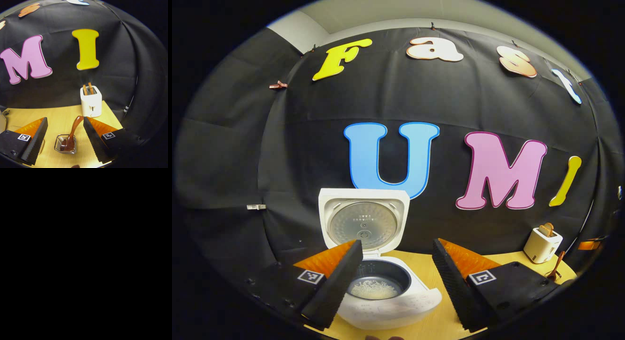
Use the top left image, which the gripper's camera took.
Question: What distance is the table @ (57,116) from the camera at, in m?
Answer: 0.47 m

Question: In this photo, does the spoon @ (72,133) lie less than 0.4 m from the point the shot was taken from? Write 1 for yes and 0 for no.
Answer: 1

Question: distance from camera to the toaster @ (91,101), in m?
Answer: 0.39 m

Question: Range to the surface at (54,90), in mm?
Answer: 510 mm

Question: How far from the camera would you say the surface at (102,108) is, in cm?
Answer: 52 cm

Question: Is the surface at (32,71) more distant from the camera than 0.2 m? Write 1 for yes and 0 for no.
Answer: 1

